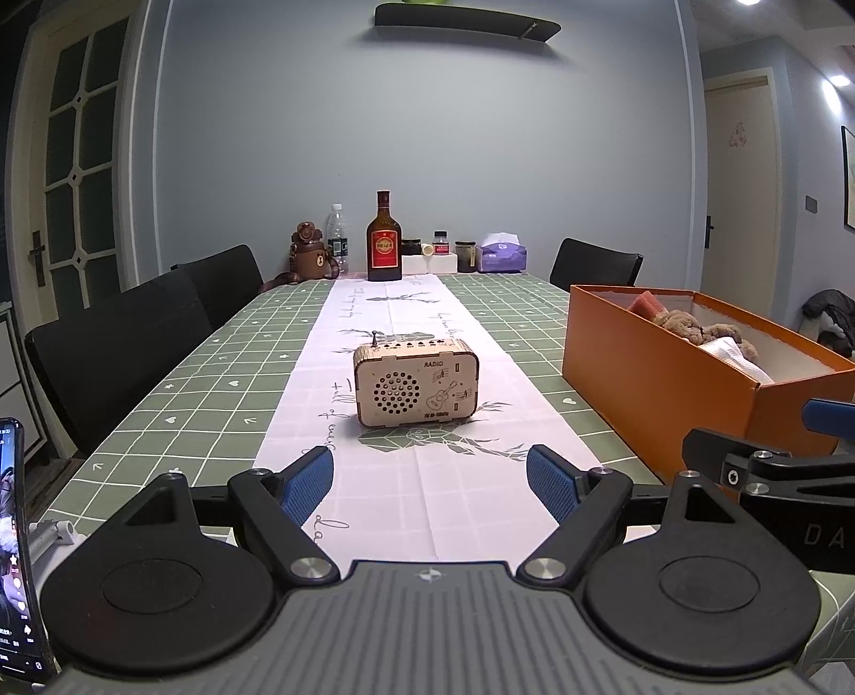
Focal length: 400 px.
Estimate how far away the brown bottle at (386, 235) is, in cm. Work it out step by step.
Physical span ≈ 9.4 cm
Edges: (366, 236), (400, 235)
Span in pixels = √((400 − 366)² + (236 − 235)²) = 34 px
Depth = focal length × physical span ÷ span in pixels = 400 × 9.4 ÷ 34 = 110.6 cm
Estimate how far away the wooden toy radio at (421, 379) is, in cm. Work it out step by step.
Physical span ≈ 11.4 cm
Edges: (355, 379), (477, 379)
Span in pixels = 477 − 355 = 122 px
Depth = focal length × physical span ÷ span in pixels = 400 × 11.4 ÷ 122 = 37.4 cm
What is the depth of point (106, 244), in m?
1.155
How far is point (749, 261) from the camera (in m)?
1.937
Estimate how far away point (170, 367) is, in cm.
51.9
